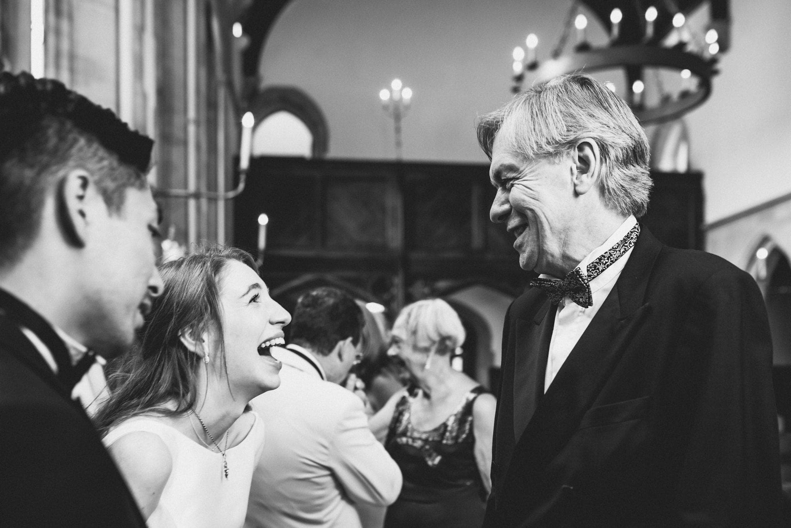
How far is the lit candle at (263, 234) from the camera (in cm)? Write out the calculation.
Endpoints: (263, 213), (263, 252)
Real span ≈ 35.9 cm
Span in pixels = 252 − 213 = 39 px
Focal length ≈ 800 px
Distance from the camera = focal length × real span / span in pixels = 800 × 35.9 / 39 = 736.4 cm
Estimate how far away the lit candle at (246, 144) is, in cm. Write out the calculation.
Endpoints: (248, 111), (245, 170)
Real span ≈ 37.3 cm
Span in pixels = √((248 − 245)² + (170 − 111)²) = 59 px
Distance from the camera = focal length × real span / span in pixels = 800 × 37.3 / 59 = 505.8 cm
